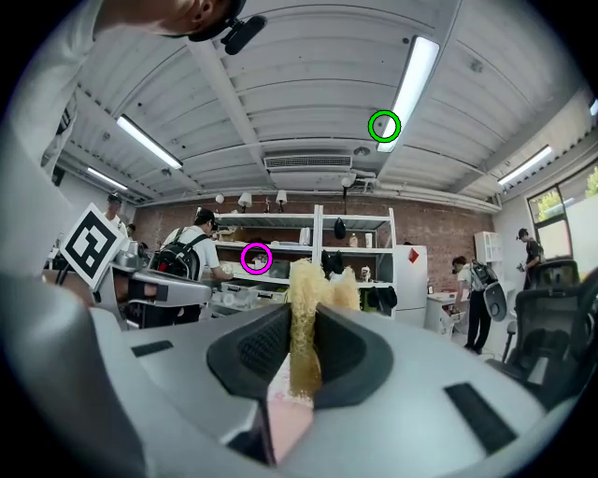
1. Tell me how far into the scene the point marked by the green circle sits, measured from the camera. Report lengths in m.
1.05
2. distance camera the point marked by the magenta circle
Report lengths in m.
2.03
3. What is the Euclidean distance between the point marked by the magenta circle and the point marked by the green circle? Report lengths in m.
2.28
